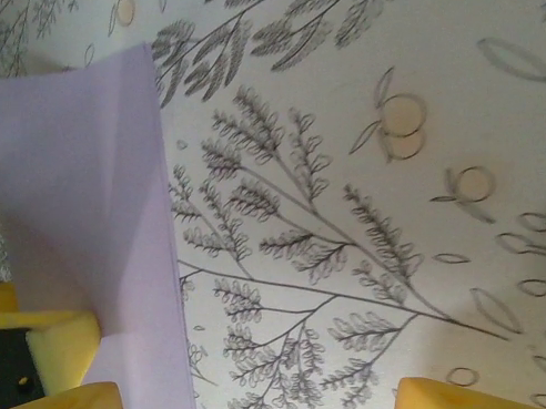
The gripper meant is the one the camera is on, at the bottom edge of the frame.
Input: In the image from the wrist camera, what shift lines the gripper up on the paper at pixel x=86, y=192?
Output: The end effector points straight at the paper at pixel x=86, y=192 after shifting 0.068 metres left and 0.014 metres up.
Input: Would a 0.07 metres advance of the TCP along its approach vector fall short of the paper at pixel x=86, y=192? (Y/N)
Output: Y
